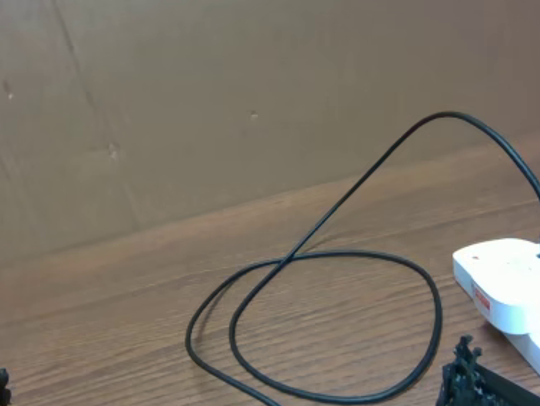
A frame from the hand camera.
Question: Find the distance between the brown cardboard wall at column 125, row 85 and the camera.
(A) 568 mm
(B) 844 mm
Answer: A

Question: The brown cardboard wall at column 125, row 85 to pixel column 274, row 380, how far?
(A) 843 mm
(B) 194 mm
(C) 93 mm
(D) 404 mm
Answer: D

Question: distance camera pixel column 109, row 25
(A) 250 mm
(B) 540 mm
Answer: B

